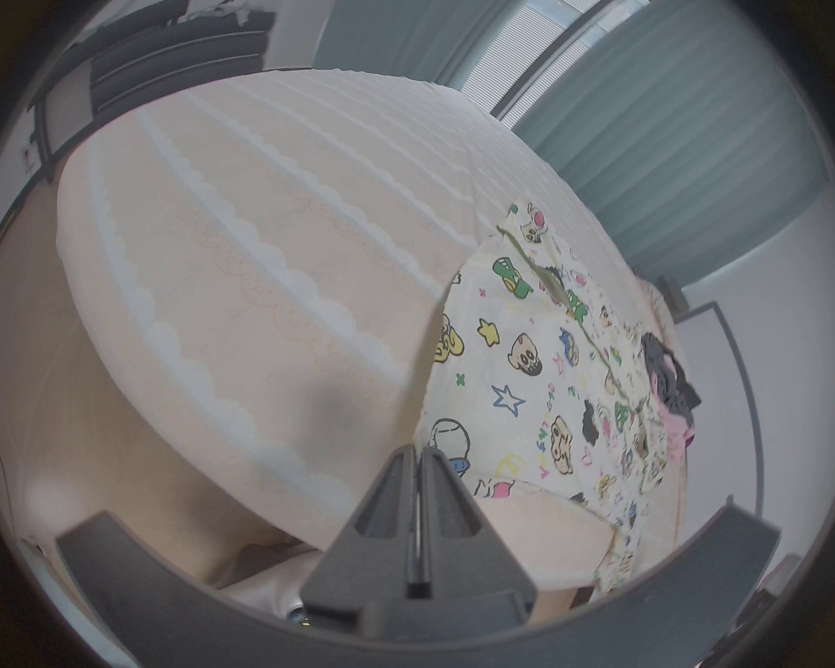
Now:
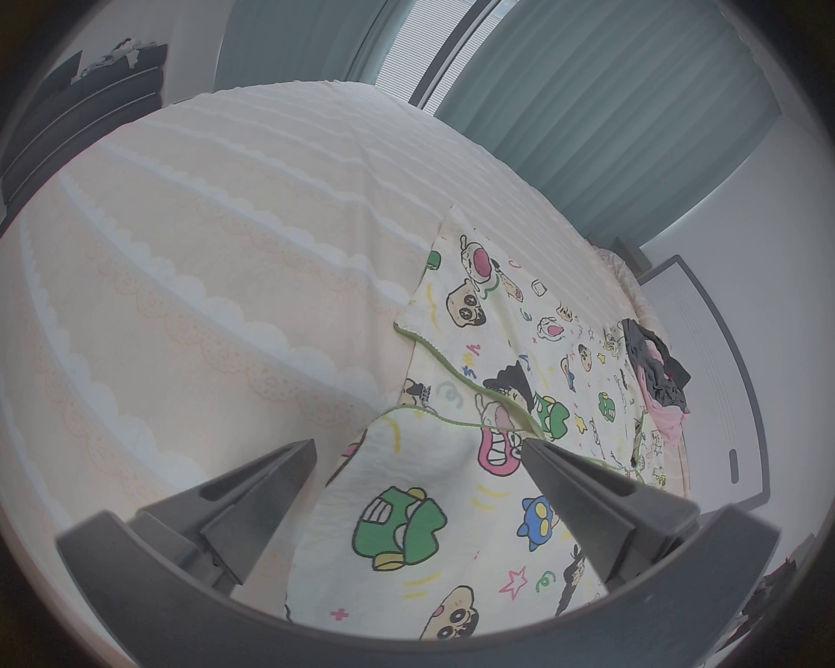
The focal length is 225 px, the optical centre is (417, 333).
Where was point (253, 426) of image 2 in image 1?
[422, 233]
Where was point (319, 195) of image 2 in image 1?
[445, 162]
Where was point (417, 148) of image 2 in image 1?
[498, 152]
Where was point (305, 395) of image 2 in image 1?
[446, 234]
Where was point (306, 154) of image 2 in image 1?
[433, 137]
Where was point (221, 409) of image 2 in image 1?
[408, 220]
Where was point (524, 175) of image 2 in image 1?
[583, 198]
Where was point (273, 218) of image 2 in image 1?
[425, 164]
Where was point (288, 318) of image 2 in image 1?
[438, 205]
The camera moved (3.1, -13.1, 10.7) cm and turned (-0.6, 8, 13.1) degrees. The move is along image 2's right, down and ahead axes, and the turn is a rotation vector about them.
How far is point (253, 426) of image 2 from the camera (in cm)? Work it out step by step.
Same point in image 1: (422, 233)
Lens distortion: too large to triangulate
Estimated depth: about 8.3 cm
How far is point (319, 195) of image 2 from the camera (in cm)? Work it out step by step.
Same point in image 1: (445, 162)
Lens distortion: too large to triangulate
Estimated depth: about 17.2 cm
